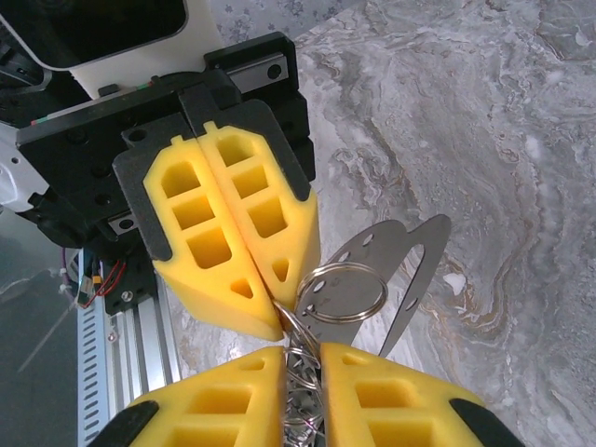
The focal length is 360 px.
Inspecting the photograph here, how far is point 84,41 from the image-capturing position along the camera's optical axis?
106 millimetres

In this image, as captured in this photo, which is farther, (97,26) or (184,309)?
(184,309)

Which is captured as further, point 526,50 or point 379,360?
point 526,50

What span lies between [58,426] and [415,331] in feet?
1.32

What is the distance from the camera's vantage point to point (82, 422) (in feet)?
1.29

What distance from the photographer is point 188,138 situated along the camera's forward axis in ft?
0.38

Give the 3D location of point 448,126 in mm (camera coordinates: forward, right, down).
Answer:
(442, 182, -119)

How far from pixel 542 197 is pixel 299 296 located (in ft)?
1.16

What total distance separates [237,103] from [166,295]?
1.242 ft

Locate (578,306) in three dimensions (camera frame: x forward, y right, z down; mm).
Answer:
(300, 233, 69)

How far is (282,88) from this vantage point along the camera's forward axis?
15.4 centimetres

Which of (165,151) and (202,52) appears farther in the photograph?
(202,52)

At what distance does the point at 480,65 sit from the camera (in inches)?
18.76

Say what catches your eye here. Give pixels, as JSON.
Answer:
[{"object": "thin silvery metal keyring", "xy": [340, 291]}]

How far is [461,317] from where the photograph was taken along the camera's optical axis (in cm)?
32.5

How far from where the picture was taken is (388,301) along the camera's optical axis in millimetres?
354

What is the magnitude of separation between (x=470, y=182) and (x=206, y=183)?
1.171 ft

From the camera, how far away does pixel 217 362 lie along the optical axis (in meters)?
0.38
